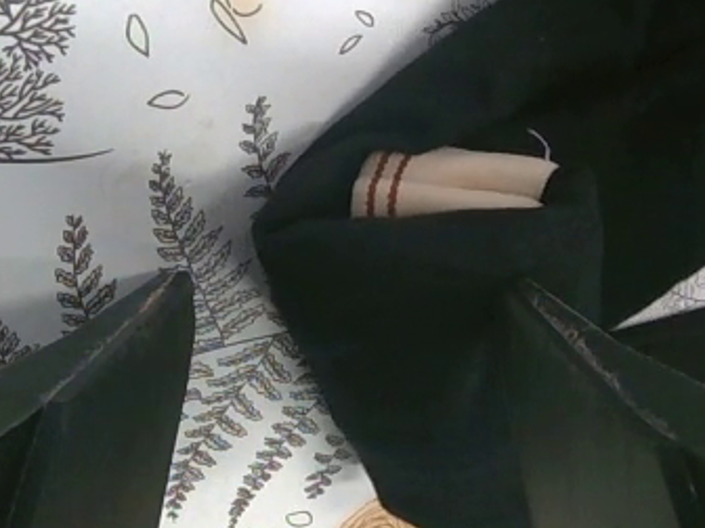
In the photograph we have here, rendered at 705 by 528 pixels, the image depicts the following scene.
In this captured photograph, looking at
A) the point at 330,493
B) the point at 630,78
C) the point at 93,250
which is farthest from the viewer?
the point at 330,493

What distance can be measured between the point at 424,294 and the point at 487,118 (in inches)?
1.51

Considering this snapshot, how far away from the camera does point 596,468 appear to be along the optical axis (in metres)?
0.094

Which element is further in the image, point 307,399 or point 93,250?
point 307,399

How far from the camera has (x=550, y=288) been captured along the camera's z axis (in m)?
0.150

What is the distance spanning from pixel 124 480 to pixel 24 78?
2.33 inches

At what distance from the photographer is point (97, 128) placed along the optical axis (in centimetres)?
12.9

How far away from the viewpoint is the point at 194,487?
179 millimetres

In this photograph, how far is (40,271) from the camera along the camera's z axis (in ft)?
0.441

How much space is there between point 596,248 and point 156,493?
0.287ft

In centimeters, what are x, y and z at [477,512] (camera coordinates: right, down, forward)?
(2.8, 5.5, 18.7)

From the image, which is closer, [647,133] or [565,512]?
[565,512]

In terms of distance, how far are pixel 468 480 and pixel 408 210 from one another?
64mm

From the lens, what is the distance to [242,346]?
0.553ft

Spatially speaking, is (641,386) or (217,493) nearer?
(641,386)

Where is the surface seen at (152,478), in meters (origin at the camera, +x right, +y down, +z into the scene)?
(-0.030, 0.032, 0.127)

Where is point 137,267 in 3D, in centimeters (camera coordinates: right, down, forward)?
(-3.8, 0.0, 14.5)

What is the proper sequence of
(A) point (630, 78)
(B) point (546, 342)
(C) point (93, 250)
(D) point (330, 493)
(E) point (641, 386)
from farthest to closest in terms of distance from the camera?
(D) point (330, 493), (A) point (630, 78), (C) point (93, 250), (B) point (546, 342), (E) point (641, 386)

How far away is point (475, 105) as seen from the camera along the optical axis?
0.157m

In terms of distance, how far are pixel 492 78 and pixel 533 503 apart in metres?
0.078

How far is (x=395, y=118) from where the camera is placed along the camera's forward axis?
0.503 ft

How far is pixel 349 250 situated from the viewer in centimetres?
14.5
